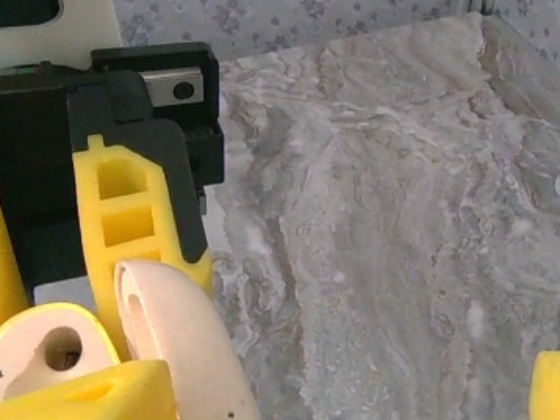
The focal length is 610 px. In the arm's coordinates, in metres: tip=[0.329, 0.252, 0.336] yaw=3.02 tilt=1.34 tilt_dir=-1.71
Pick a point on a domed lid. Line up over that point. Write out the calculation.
Domed lid: pixel (196, 389)
Spot straight below the gripper: below the image
Offset right in the image: about -0.024 m
Offset up in the image: about 0.001 m
Image right, in the arm's axes = (cos(yaw), sin(yaw)) = (cos(3.02), sin(3.02)) = (-0.993, 0.121)
Image up, in the arm's axes = (-sin(yaw), cos(yaw)) = (-0.121, -0.993)
Move = offset right * image right + offset up * image up = -0.024 * (-0.993, 0.121) + 0.001 * (-0.121, -0.993) = (0.024, -0.004) m
Target = tip + move = (0.329, 0.252) + (0.024, -0.004) = (0.353, 0.248) m
Distance to move = sqrt(0.024^2 + (-0.004)^2) = 0.024 m
Lined up before moving (within 0.02 m)? 0.024 >= 0.02, so no
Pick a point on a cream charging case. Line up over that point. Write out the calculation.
Cream charging case: pixel (47, 350)
Spot straight below the gripper: below the image
Offset right in the image: about -0.051 m
Offset up in the image: about 0.009 m
Image right, in the arm's axes = (cos(yaw), sin(yaw)) = (cos(3.02), sin(3.02)) = (-0.993, 0.121)
Image up, in the arm's axes = (-sin(yaw), cos(yaw)) = (-0.121, -0.993)
Move = offset right * image right + offset up * image up = -0.051 * (-0.993, 0.121) + 0.009 * (-0.121, -0.993) = (0.050, -0.015) m
Target = tip + move = (0.329, 0.252) + (0.050, -0.015) = (0.379, 0.237) m
Distance to move = sqrt(0.050^2 + (-0.015)^2) = 0.052 m
Lined up before moving (within 0.02 m)? 0.052 >= 0.02, so no
